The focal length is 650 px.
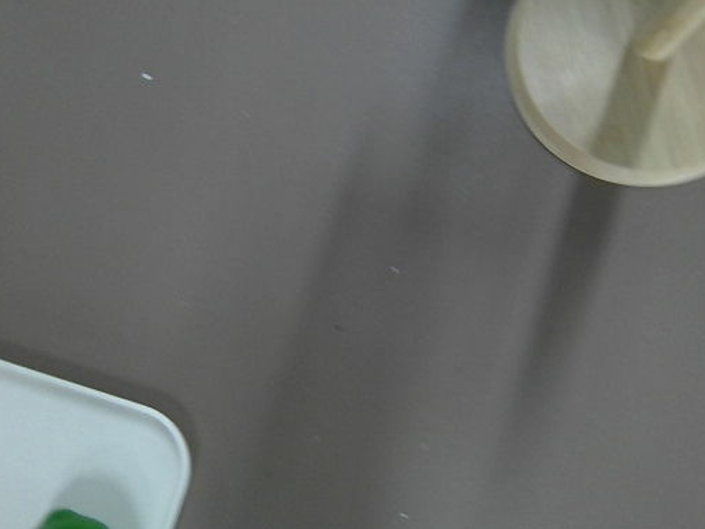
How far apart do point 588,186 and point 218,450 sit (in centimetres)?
24.6

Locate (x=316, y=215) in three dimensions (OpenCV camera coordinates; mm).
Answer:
(-20, -27, 359)

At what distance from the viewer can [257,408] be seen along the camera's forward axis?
0.348 metres

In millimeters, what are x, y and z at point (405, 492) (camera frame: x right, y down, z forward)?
(28, 120, 337)

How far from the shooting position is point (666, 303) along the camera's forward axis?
1.114ft

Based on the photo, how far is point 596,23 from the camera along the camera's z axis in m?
0.351

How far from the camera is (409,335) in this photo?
13.66 inches

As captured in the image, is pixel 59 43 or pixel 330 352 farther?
pixel 59 43

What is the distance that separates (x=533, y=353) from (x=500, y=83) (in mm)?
151

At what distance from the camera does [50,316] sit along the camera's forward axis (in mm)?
362

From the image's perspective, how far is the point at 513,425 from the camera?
1.106 feet

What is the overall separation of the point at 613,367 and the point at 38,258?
12.65 inches

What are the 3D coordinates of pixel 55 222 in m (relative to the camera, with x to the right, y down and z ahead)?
(-0.168, -0.024, 0.369)

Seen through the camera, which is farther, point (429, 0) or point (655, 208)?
point (429, 0)

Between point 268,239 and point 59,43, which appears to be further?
point 59,43

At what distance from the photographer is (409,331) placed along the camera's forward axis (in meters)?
0.347

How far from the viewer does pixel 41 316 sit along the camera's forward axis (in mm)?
363

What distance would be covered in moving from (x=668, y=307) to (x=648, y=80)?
0.122 meters

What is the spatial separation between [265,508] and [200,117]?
0.718ft

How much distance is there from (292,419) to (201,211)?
12.6 centimetres

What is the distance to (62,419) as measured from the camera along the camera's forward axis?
0.352 m
